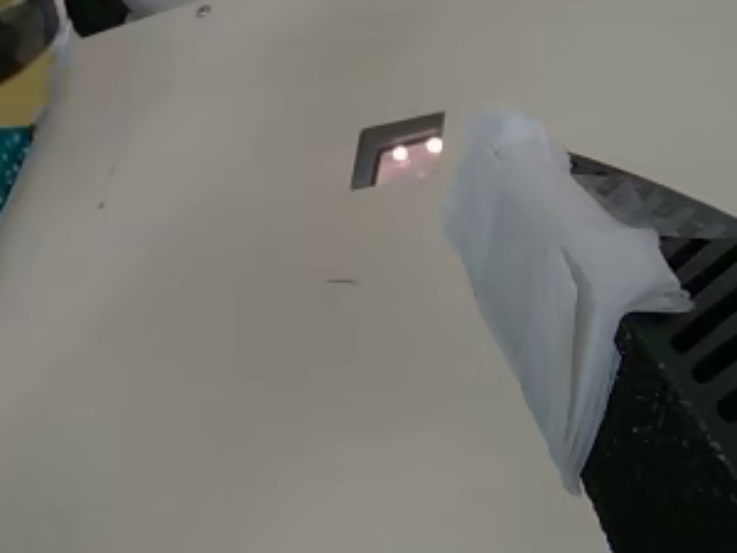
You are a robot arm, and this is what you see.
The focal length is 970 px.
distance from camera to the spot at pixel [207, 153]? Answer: 72.9 cm.
